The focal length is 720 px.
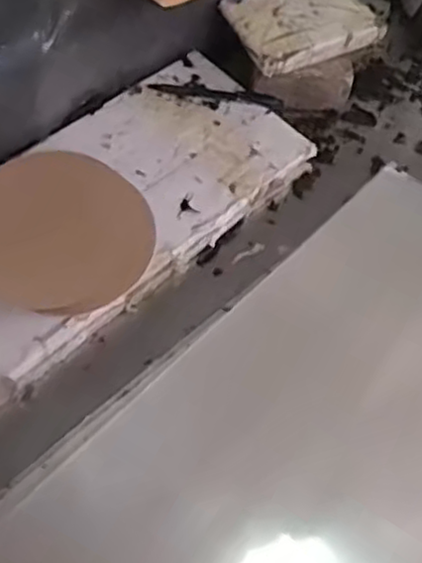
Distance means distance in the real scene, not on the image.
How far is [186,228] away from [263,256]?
75mm

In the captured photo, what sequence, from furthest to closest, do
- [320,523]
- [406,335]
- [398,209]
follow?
[398,209], [406,335], [320,523]

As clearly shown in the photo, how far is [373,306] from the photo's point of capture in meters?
0.61

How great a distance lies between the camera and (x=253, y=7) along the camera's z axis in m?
0.69

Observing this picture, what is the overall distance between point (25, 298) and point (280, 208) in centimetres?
25.1

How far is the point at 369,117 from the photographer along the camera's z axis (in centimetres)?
74.1

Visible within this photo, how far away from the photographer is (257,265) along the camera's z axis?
642mm

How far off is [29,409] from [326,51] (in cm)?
42.6

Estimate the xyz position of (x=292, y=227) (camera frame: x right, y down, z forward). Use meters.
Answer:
(0.076, -0.051, 0.667)

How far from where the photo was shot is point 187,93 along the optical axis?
0.70m

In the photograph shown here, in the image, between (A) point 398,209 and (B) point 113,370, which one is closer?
(B) point 113,370

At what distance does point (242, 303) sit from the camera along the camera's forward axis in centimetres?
60.2

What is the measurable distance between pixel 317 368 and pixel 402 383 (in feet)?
0.23

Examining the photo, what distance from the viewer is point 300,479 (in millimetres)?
551

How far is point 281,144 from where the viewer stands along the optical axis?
67.7 centimetres

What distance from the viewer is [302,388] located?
1.880 ft

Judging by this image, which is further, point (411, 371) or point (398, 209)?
point (398, 209)

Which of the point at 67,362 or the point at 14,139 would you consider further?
the point at 14,139

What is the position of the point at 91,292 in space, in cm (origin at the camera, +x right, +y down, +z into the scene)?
(-9.5, 0.8, 57.9)

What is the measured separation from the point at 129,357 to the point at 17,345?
0.09m

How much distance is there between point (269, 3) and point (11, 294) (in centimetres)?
38.2

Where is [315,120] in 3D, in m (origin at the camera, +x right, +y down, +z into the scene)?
(0.109, -0.168, 0.733)

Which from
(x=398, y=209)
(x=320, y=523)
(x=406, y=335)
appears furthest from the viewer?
(x=398, y=209)
